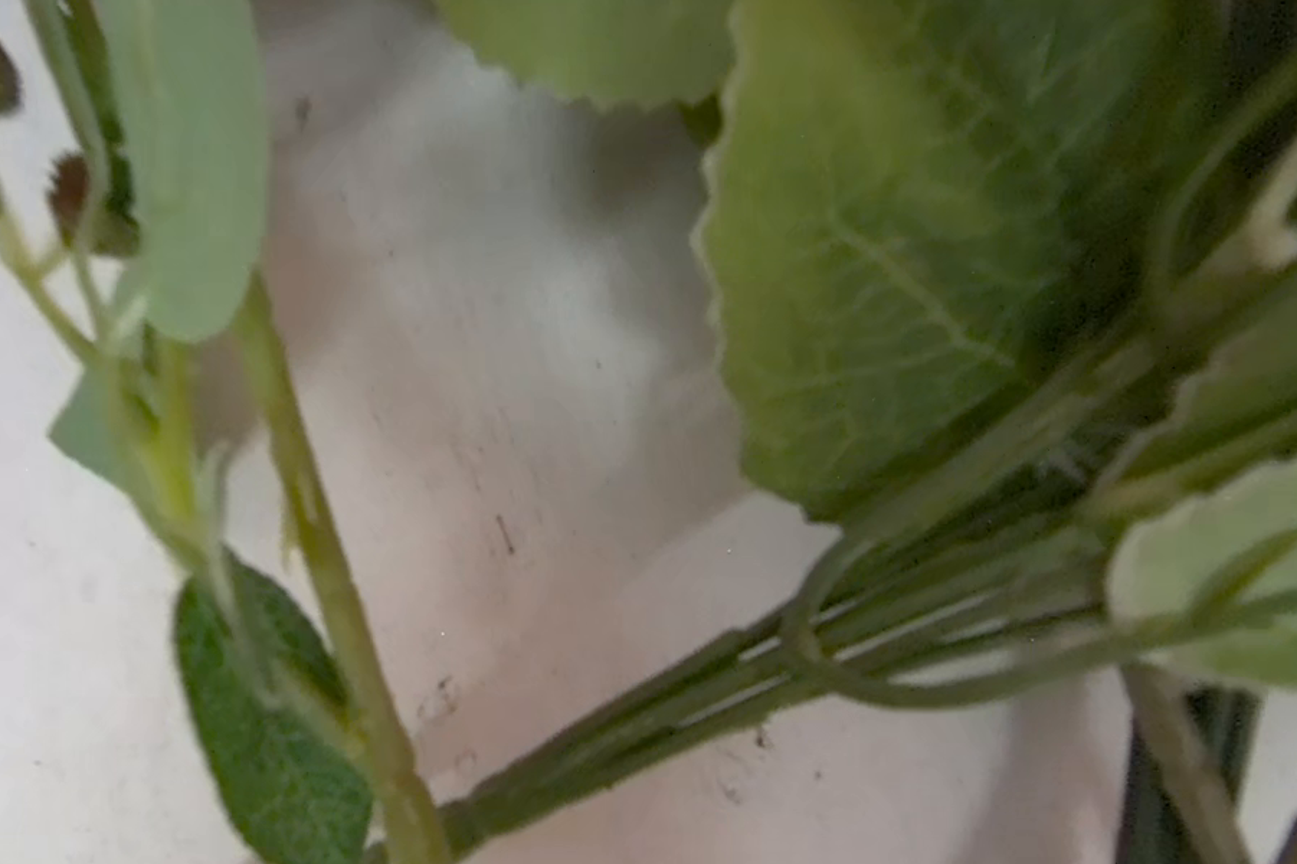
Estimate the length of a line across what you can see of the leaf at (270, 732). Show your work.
Real size ≈ 1.3 cm
Endpoints: (204, 757), (345, 705)
Apparent size = √((345 − 204)² + (757 − 705)²) = 150 px
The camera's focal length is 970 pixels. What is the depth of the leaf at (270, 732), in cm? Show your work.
Distance = focal length × real size / apparent size = 970 × 1.3 / 150 = 8.4 cm
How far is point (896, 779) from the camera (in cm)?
12.2
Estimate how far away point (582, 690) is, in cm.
12.4
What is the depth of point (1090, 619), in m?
0.086
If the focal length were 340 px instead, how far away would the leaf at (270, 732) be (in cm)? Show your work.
Distance = focal length × real size / apparent size = 340 × 1.3 / 150 = 2.9 cm
